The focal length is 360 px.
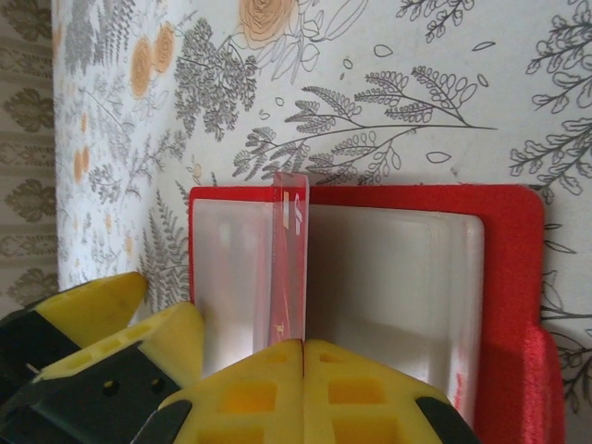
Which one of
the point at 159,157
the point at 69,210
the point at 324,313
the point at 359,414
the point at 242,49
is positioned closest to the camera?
the point at 359,414

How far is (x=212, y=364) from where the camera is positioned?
0.172 meters

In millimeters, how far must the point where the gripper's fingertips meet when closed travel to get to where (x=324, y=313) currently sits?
24

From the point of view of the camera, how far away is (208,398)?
6.5 centimetres

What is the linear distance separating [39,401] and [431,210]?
0.448ft

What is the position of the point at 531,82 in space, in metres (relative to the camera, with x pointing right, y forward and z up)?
(0.050, 0.077, 0.030)

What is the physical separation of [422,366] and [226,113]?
0.135 meters

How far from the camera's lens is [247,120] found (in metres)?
0.157

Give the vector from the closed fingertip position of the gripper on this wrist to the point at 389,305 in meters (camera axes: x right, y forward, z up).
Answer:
(0.023, 0.003, 0.013)

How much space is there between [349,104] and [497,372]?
8.4 cm

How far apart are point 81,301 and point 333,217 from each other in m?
0.196

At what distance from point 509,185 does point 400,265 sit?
31 mm

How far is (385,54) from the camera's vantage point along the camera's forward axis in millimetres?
105

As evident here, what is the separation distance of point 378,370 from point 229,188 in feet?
0.359

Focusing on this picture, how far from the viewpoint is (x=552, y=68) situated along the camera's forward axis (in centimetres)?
7.4

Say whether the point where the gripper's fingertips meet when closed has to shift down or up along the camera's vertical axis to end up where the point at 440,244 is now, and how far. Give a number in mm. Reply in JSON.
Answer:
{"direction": "up", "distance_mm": 30}

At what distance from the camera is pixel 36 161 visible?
1.861 feet

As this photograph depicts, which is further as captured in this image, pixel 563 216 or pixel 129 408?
pixel 129 408

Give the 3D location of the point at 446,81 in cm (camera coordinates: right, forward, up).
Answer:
(3.8, 9.1, 3.6)

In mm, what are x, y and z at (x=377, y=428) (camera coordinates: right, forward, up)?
(13, 58, -34)

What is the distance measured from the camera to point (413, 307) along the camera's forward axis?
0.090m

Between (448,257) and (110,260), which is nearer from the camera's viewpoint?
(448,257)

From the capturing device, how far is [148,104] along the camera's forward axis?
24.3 centimetres

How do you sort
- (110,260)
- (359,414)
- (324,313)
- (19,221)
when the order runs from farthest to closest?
(19,221) > (110,260) > (324,313) > (359,414)

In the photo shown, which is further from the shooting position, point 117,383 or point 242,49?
point 242,49

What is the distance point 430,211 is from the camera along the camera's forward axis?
0.090 metres

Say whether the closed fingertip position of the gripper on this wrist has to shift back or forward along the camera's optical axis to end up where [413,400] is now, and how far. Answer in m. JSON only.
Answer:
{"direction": "back", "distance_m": 0.031}
